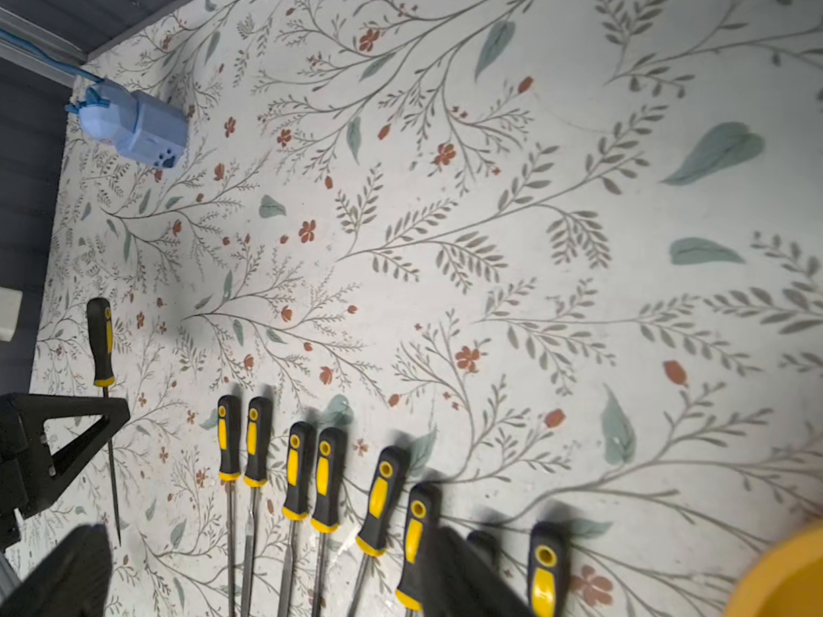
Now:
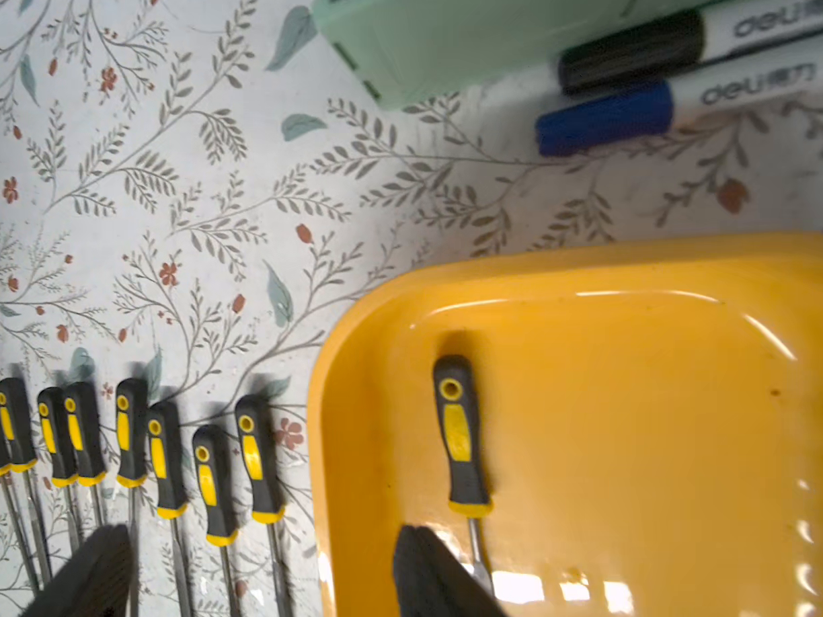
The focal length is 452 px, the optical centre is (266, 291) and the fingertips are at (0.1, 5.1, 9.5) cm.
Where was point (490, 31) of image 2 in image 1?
out of view
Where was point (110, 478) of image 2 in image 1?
[343, 534]
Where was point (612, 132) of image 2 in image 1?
out of view
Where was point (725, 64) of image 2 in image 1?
out of view
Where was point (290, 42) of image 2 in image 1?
[710, 158]
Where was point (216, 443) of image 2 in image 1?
[493, 557]
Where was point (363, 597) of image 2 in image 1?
out of view
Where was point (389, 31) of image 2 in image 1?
out of view
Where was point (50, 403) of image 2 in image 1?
[302, 437]
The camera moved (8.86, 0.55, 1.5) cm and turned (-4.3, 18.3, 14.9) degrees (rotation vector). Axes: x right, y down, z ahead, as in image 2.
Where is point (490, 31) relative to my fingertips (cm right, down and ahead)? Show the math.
In image 1: out of view, so can't triangulate
Depth by eye ≈ 14.6 cm
Right of the camera ≈ 7.3 cm
Down from the camera ≈ -7.8 cm
Offset = (right, down, depth) - fingertips = (7.3, -7.8, 14.6) - (0.1, 5.1, 9.5) = (7.2, -12.9, 5.1) cm
If I closed now, would that point be between the fingertips? no
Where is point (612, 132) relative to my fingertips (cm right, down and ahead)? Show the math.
In image 1: out of view, so can't triangulate
Depth by eye ≈ 16.0 cm
Right of the camera ≈ 12.3 cm
Down from the camera ≈ -5.3 cm
Offset = (right, down, depth) - fingertips = (12.3, -5.3, 16.0) - (0.1, 5.1, 9.5) = (12.2, -10.4, 6.5) cm
If I closed now, would that point be between the fingertips? no
